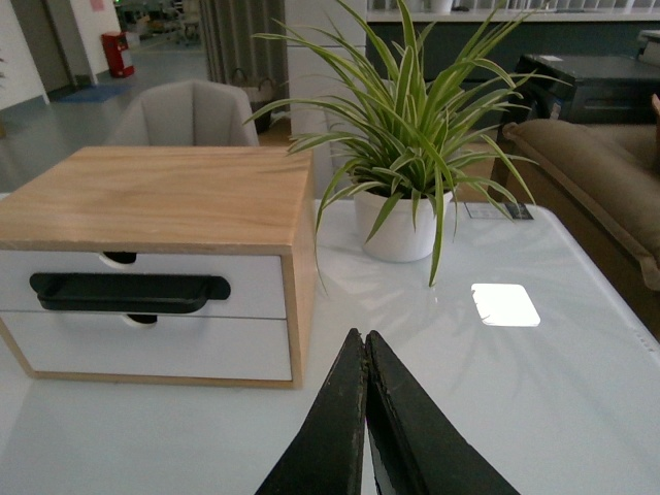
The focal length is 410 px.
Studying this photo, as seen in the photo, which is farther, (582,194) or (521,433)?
(582,194)

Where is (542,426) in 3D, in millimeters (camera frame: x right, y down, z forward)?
(242, 198, 463)

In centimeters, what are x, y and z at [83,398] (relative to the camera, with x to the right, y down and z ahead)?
(-29.4, 17.4, 48.3)

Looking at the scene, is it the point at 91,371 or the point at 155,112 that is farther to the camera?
the point at 155,112

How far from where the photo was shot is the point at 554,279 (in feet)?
2.275

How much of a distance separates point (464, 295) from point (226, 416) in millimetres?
401

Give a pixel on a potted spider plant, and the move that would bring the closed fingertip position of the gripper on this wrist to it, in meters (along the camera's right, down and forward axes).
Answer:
[407,135], offset (0.107, -0.195, 0.506)

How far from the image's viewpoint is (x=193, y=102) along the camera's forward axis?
3.949 feet

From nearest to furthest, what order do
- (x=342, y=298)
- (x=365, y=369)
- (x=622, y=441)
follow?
(x=365, y=369)
(x=622, y=441)
(x=342, y=298)

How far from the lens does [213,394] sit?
490 mm

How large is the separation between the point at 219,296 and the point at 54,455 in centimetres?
25.0

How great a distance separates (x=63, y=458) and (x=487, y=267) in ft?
2.161

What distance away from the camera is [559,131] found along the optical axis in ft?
5.010

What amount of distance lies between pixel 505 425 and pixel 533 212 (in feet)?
1.895

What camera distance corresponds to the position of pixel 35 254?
15.55 inches

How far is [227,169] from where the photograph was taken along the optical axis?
20.86 inches

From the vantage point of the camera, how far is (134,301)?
390 mm

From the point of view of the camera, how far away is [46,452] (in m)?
0.433
